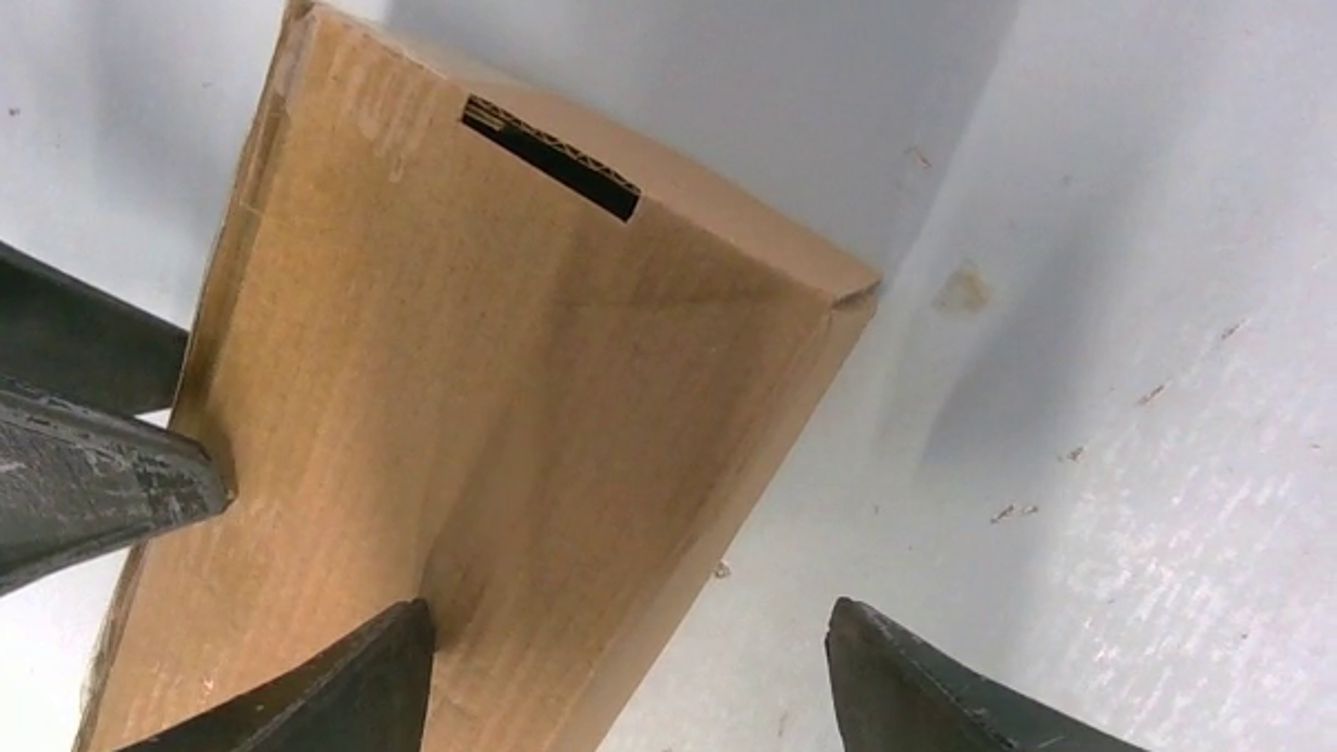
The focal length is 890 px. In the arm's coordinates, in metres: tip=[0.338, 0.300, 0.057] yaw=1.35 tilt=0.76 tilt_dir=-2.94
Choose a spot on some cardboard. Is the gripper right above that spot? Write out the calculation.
Cardboard: at (473, 473)
Going straight down, the gripper lands at: (624, 604)
Offset right in the image ≈ -0.023 m
Offset up in the image ≈ 0.022 m
Image right, in the arm's axes = (cos(yaw), sin(yaw)) = (cos(1.35), sin(1.35)) = (0.219, 0.976)
Image up, in the arm's axes = (-sin(yaw), cos(yaw)) = (-0.976, 0.219)
Move = offset right * image right + offset up * image up = -0.023 * (0.219, 0.976) + 0.022 * (-0.976, 0.219) = (-0.027, -0.018) m
Target = tip + move = (0.338, 0.300) + (-0.027, -0.018) = (0.311, 0.282) m
Length of the move = sqrt((-0.027)^2 + (-0.018)^2) = 0.032 m
Lined up (within 0.02 m)? 0.032 >= 0.02, so no
